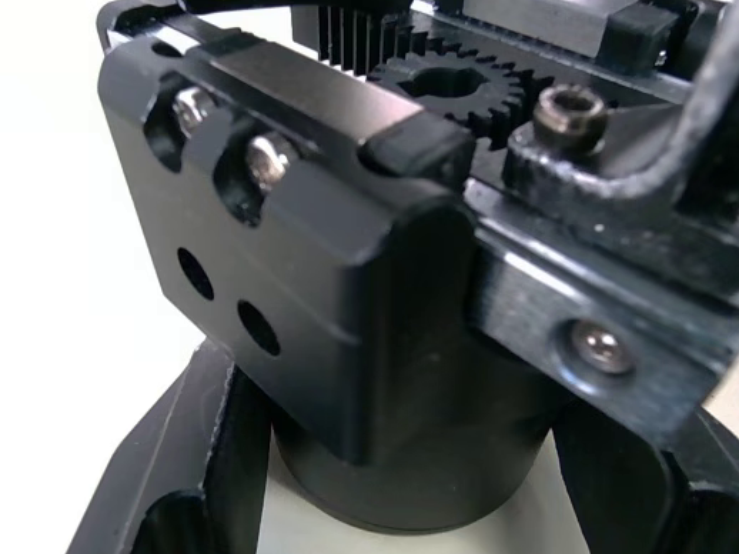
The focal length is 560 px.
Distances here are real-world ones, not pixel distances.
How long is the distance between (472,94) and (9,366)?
97mm

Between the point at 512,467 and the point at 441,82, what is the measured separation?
0.05 metres

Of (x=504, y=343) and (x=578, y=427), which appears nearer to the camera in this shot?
(x=504, y=343)

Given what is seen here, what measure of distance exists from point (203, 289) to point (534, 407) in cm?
4.2

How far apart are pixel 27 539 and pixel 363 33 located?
0.294ft

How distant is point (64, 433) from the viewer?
0.310 feet

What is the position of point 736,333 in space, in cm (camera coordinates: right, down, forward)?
(3.1, 0.5, 4.7)

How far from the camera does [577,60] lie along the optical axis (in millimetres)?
70

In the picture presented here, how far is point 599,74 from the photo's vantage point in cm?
6.7

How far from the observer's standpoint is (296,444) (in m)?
0.08

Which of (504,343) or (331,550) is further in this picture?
(331,550)

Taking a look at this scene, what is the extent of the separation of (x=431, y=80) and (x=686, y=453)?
0.167 ft

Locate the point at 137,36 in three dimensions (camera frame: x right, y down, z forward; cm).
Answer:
(-2.8, -2.9, 6.6)

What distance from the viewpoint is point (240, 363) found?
0.06m

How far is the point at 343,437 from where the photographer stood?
0.178ft

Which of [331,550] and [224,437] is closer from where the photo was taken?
[224,437]

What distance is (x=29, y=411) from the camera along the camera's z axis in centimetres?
9.7

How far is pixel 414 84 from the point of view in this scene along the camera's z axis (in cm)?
6.2

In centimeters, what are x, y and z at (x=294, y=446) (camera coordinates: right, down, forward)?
(-1.1, 2.4, 7.9)

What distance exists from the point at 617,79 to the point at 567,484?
0.06 metres

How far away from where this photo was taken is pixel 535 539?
0.290 ft
